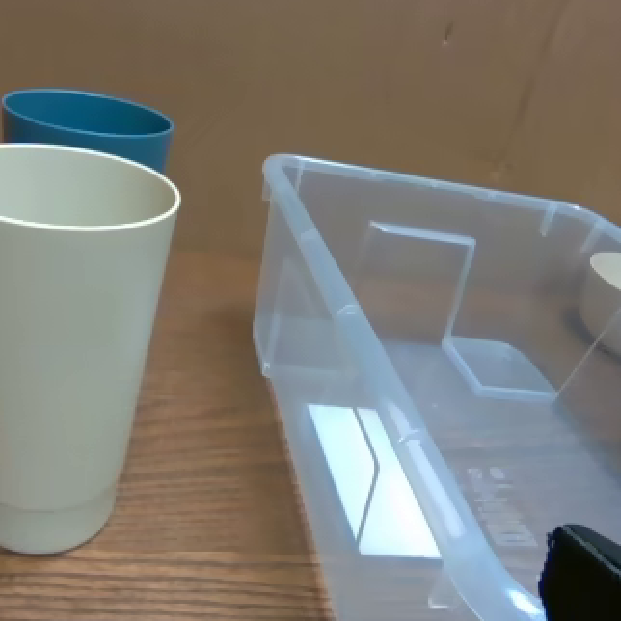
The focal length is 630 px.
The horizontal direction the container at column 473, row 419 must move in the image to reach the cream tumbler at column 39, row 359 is left.
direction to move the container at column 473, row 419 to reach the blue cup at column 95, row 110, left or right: left
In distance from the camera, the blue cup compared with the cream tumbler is farther.
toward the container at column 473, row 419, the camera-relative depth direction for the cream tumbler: farther
